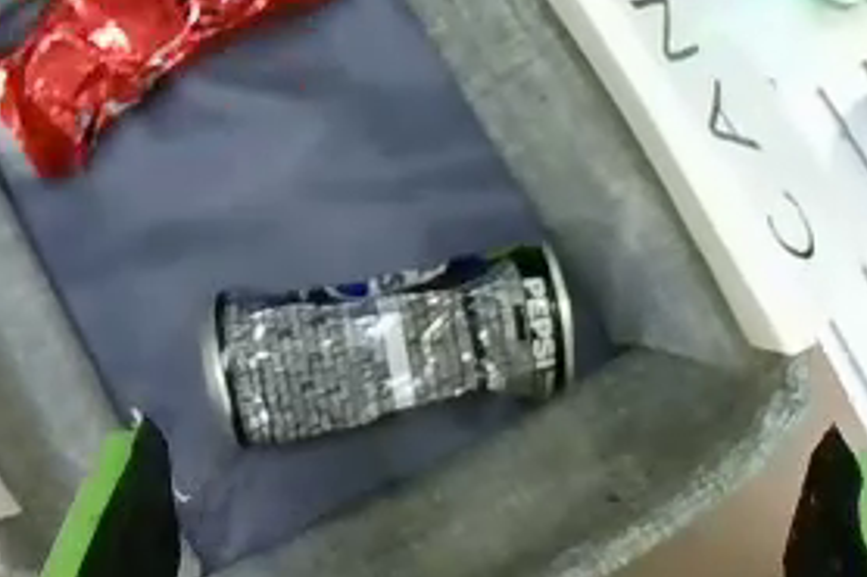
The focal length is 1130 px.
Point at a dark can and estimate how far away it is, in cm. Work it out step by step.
Pixel: (394, 341)
Endpoints: (206, 379), (572, 317)
Apparent span = sqrt((572 - 206)^2 + (379 - 317)^2) = 371 px
Real span: about 11.6 cm
Depth = focal length * real span / apparent span = 1130 * 11.6 / 371 = 35.3 cm
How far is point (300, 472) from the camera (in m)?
0.37
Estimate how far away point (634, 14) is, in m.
0.29
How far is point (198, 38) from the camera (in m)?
0.37
